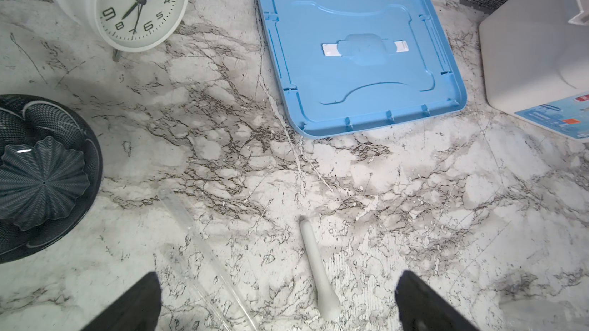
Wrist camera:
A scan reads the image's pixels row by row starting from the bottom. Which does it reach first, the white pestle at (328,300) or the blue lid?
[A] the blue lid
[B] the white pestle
B

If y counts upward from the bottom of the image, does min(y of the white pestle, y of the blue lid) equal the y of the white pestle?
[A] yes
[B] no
A

